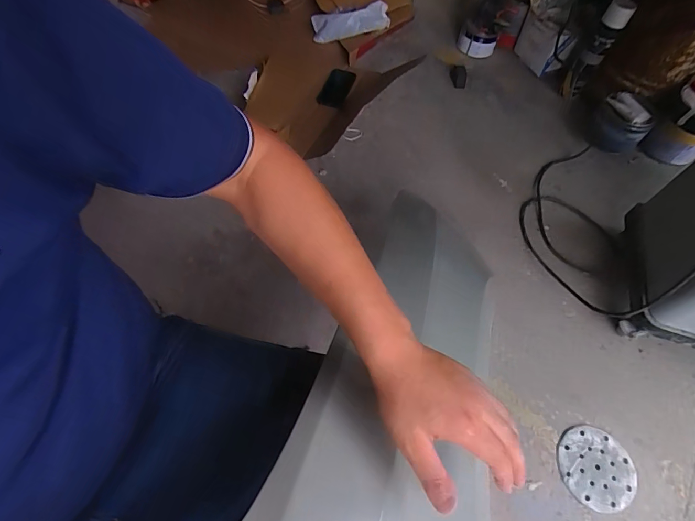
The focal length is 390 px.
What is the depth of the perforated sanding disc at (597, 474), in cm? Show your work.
Endpoints: (597, 428), (597, 512)
Real size ~ 16.2 cm
Size in the image = 512 - 428 = 84 px
Depth = focal length * real size / size in the image = 390 * 16.2 / 84 = 75.2 cm
